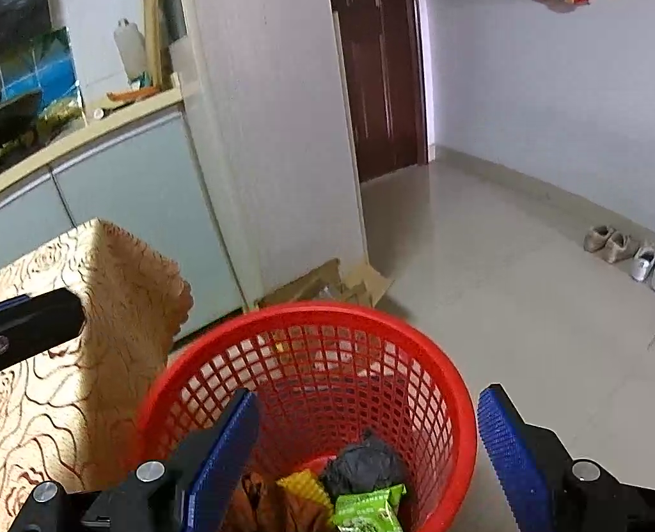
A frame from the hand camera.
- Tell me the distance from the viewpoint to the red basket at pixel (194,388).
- 0.26 m
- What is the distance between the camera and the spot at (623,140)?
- 1.18 m
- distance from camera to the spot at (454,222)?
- 1.61 m
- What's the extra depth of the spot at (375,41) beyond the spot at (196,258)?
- 0.60 m
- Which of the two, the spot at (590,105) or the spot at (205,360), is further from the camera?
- the spot at (590,105)
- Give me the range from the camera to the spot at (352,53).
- 1.71 m
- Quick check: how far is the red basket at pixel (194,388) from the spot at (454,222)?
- 1.52 m
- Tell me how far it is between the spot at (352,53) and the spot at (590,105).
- 1.11 m
